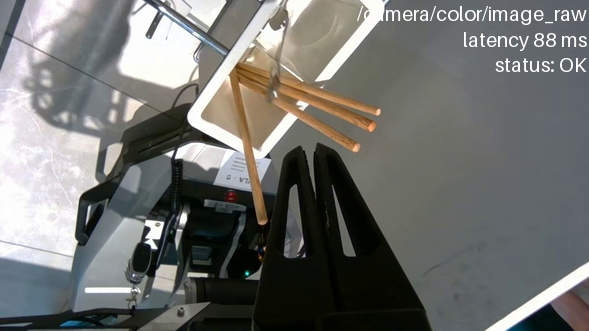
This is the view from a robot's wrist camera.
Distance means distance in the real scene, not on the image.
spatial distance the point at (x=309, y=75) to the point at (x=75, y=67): 69.7 cm.
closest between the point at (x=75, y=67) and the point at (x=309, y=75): The point at (x=309, y=75).
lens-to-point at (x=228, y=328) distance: 44.6 cm.
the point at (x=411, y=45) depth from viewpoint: 29.8 cm.
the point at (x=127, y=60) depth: 74.0 cm.
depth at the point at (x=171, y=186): 66.9 cm.
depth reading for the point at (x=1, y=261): 95.8 cm.
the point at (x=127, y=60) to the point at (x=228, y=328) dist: 63.1 cm.
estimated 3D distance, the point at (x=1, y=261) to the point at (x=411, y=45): 128.0 cm.
